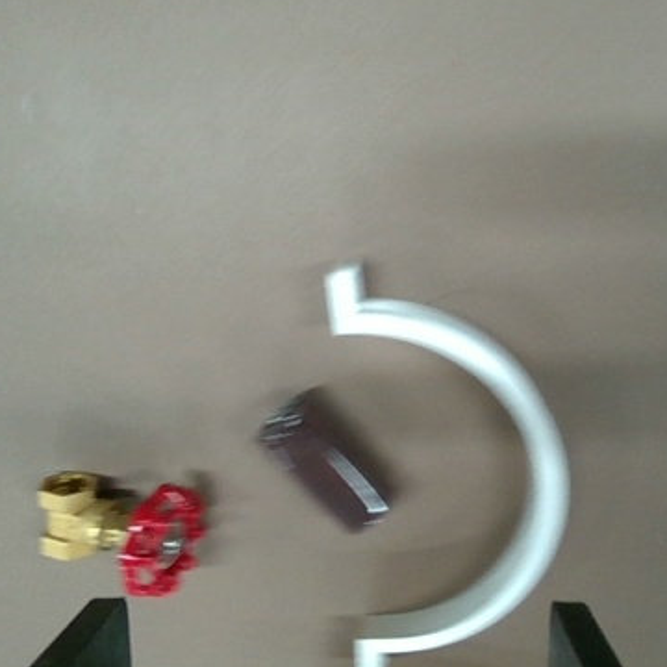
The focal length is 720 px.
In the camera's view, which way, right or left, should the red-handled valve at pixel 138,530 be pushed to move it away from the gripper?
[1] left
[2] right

1

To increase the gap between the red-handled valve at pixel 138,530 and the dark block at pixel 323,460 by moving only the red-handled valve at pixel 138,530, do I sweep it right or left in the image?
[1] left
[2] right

1

